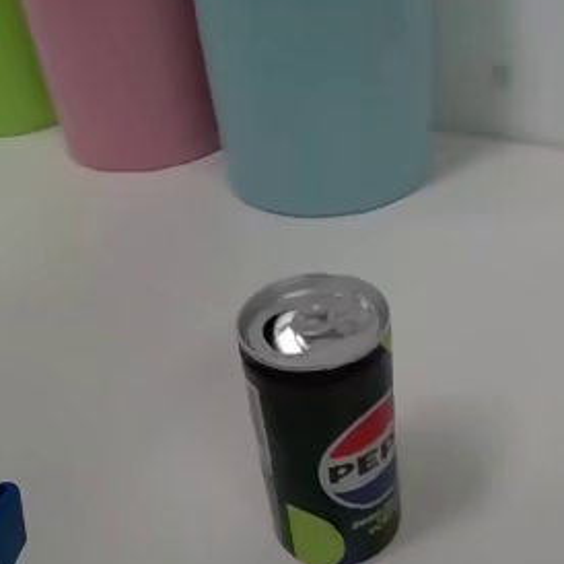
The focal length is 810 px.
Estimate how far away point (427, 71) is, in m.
0.532
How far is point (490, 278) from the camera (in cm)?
45.9
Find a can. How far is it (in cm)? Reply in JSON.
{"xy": [322, 423], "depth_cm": 26.4}
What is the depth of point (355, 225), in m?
0.522
